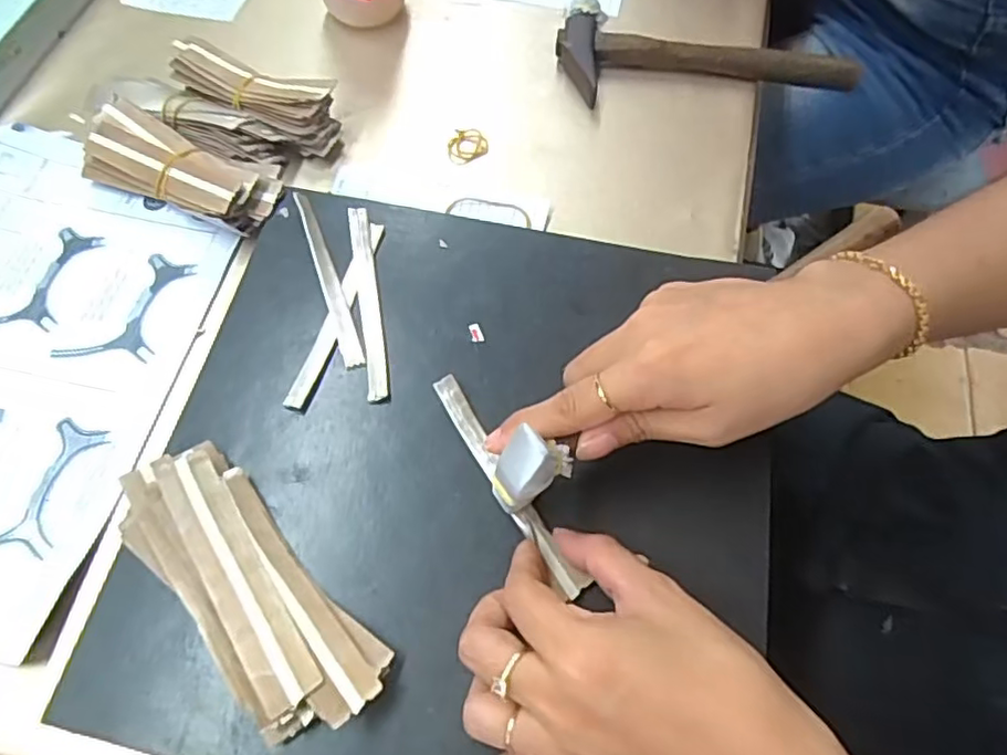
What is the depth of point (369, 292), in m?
0.37
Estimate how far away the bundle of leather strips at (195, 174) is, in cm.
43.2
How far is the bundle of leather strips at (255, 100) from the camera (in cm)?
46.1
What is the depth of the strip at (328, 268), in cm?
38.5
